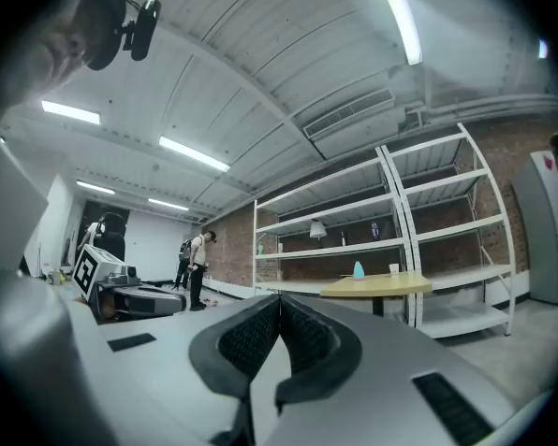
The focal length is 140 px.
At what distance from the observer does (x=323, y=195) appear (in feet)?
6.738

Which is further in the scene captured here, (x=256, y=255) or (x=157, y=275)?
(x=157, y=275)

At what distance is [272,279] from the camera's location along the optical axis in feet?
8.627

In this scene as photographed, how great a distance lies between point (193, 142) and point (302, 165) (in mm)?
2174

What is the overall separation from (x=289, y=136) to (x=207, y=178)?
1918mm

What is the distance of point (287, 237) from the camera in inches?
103.67

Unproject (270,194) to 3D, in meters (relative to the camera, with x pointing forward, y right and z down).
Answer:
(3.314, -0.212, -0.666)

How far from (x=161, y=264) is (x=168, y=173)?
135.36 inches

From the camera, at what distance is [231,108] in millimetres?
1608

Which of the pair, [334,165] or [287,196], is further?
[334,165]

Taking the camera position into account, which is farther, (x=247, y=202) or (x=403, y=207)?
(x=247, y=202)

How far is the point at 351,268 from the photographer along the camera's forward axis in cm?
177.8

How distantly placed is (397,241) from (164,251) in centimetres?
629.2

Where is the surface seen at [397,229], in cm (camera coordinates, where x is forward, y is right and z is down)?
(142.2, 143.8, 7.8)

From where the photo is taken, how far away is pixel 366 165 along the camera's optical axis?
1.304 metres

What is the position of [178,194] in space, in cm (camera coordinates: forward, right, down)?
(363.3, -295.7, -85.6)

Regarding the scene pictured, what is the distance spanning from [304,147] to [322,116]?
81.9 centimetres

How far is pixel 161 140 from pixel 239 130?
117.6cm

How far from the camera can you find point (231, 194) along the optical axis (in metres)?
3.982

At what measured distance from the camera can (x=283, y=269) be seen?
8.344 feet

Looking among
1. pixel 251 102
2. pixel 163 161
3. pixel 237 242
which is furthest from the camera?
pixel 237 242

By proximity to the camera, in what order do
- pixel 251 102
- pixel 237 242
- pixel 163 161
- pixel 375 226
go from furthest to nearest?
pixel 237 242 → pixel 163 161 → pixel 251 102 → pixel 375 226

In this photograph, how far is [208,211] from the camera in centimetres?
460.6
